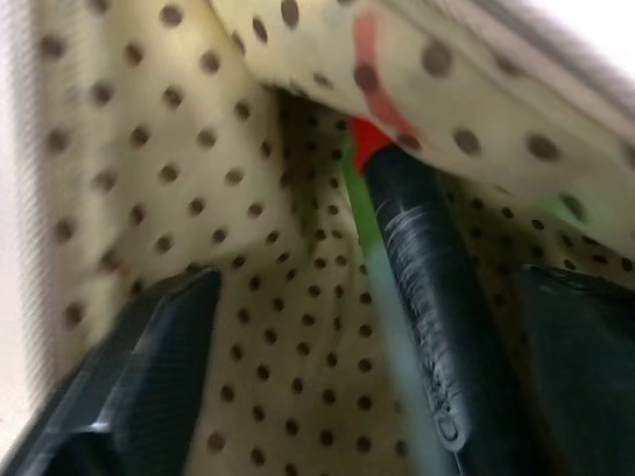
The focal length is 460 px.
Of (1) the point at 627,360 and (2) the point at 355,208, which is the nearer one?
(1) the point at 627,360

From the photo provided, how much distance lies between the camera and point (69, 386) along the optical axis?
63mm

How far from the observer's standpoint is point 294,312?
121mm

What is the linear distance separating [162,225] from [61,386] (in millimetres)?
36

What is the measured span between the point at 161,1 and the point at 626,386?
99 mm

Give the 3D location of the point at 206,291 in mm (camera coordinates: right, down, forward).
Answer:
(-20, 10, 85)

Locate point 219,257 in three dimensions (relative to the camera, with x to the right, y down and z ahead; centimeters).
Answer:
(-2.3, 0.5, 10.7)

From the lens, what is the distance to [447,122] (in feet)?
0.238

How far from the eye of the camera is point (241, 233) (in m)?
0.111

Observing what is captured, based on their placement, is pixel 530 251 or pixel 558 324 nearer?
pixel 558 324

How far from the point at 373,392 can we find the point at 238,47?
0.084 m

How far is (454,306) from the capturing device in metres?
0.093

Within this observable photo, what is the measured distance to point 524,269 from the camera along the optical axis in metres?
0.095

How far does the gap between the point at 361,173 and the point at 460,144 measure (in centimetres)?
3.3

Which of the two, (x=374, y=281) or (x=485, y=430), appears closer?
(x=485, y=430)

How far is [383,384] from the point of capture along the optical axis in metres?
0.112

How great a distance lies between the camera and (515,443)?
8.1 centimetres

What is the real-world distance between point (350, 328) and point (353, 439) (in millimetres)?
27

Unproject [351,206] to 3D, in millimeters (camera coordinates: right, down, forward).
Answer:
(9, -8, 121)

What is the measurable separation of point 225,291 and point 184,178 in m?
0.031

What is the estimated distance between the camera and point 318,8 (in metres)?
0.071
